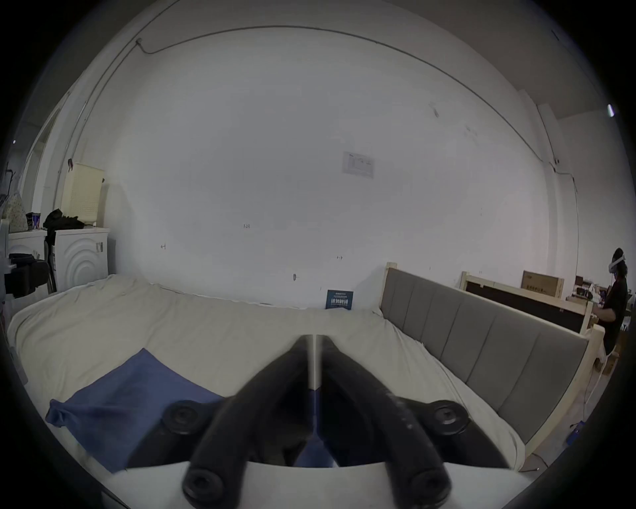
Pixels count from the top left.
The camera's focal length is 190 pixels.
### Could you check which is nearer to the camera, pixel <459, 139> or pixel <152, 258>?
Pixel <152, 258>

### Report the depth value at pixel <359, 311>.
1141 mm

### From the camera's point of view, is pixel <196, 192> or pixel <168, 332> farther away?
Pixel <196, 192>

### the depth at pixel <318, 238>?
1180 mm

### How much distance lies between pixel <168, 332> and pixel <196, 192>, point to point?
917 mm

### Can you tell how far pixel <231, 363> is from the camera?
492 mm

